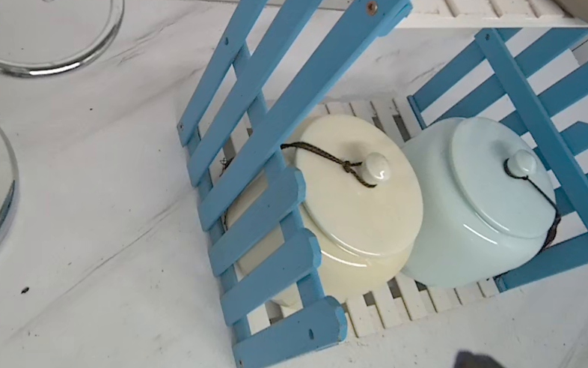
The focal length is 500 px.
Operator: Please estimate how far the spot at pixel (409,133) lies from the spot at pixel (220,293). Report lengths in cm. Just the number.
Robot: 29.8
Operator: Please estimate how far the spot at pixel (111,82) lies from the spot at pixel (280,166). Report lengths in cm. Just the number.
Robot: 21.8
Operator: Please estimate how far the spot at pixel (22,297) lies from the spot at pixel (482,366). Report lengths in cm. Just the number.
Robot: 34.2
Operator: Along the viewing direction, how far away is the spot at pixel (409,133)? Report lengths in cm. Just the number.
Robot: 61.1
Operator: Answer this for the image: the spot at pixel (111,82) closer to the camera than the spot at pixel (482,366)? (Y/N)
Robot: N
